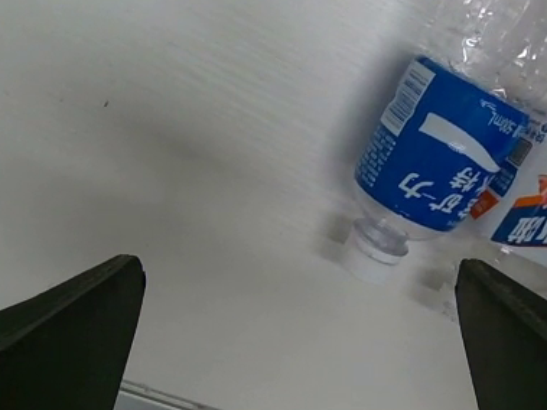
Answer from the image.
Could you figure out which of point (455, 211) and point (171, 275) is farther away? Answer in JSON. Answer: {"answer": "point (171, 275)"}
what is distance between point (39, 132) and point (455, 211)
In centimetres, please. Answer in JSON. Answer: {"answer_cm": 21.1}
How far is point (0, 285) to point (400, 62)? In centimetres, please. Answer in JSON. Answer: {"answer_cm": 25.4}
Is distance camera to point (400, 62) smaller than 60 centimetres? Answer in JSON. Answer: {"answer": true}
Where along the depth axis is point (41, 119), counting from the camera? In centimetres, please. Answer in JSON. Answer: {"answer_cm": 29.5}
